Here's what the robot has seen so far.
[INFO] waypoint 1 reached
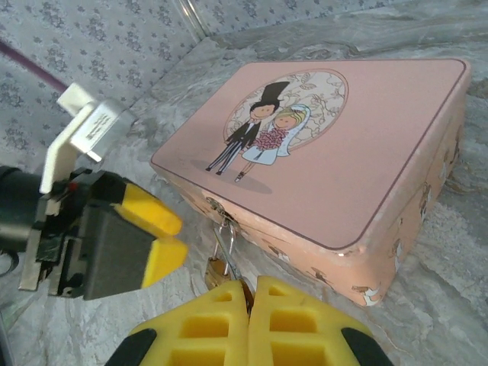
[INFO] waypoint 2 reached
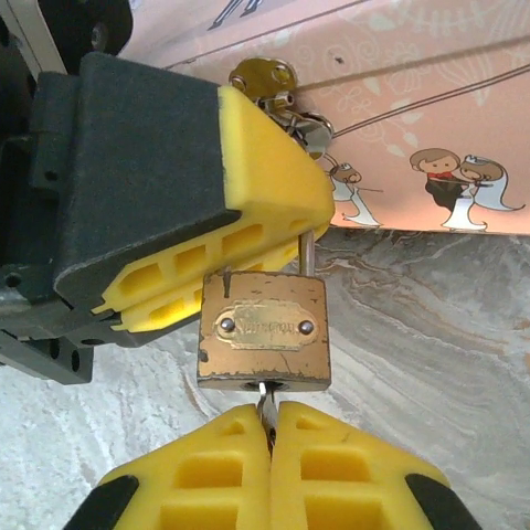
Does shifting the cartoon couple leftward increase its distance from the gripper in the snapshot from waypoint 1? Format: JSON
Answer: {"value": false}
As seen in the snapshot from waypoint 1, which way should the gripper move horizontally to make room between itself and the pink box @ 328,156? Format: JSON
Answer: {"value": "left"}
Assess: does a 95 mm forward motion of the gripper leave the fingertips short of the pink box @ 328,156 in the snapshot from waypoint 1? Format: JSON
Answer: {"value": true}
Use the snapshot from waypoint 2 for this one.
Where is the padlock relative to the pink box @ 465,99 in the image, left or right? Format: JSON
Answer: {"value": "left"}
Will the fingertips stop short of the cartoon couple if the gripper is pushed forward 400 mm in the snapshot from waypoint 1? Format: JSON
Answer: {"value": false}
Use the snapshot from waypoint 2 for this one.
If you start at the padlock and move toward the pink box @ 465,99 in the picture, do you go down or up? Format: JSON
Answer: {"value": "up"}
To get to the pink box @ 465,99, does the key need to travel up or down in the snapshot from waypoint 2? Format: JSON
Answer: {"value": "up"}
